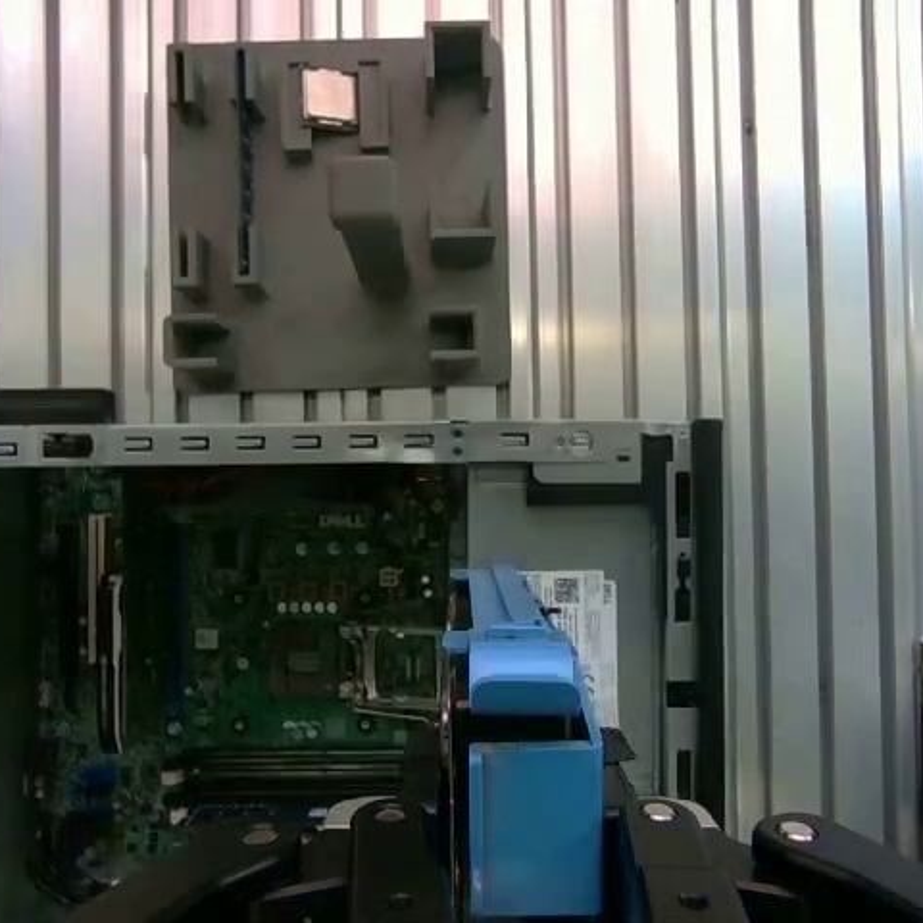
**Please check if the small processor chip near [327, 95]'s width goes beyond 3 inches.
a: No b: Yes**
a

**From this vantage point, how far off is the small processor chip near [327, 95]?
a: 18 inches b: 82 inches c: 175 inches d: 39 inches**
a

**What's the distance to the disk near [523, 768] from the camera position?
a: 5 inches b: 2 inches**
a

